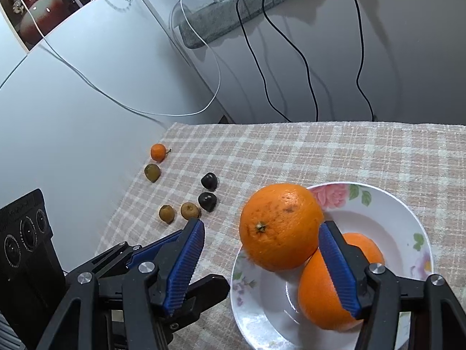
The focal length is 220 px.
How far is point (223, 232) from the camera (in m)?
0.275
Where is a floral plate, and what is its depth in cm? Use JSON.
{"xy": [270, 320], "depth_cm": 16.8}
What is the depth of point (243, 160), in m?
0.337
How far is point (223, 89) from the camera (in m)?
0.613
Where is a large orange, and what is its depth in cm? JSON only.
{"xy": [282, 216], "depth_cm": 15.8}
